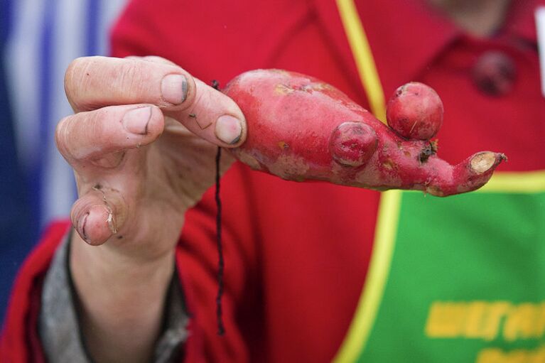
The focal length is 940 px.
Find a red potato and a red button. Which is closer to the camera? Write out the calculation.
Red potato: at (339, 140), depth ≈ 43.7 cm
Red button: at (494, 73), depth ≈ 65.9 cm
Depths: 43.7 < 65.9
Closer to the camera: red potato
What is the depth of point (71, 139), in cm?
46.3
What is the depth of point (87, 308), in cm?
55.8
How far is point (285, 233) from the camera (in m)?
0.662
